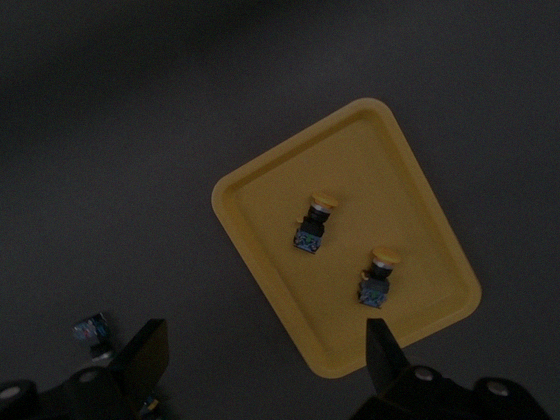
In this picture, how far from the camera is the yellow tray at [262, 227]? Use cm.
48.9
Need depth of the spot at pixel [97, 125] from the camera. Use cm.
47.9
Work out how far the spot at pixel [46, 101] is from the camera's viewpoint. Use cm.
47.8
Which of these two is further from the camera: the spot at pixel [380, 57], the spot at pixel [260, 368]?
spot at pixel [260, 368]
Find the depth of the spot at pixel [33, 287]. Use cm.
53.0
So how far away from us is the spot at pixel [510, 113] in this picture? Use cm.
44.4
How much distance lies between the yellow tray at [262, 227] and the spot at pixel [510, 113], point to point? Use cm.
36.7
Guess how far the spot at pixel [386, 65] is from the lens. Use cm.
44.3
